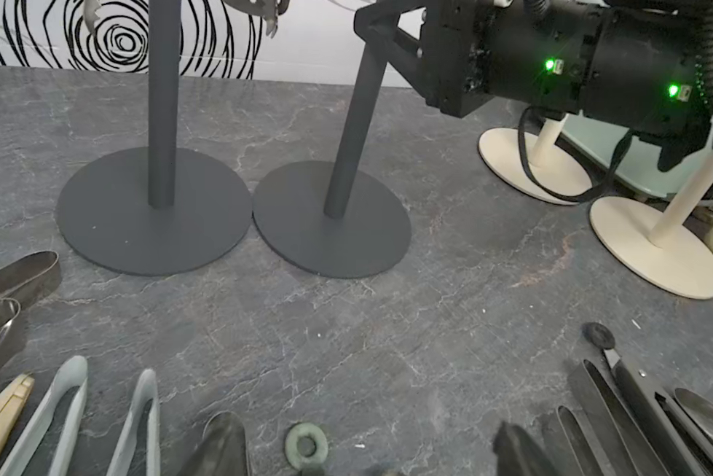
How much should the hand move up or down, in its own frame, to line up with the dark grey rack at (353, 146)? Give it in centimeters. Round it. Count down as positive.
7
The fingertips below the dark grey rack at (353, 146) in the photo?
yes
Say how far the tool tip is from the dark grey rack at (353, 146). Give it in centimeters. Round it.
30
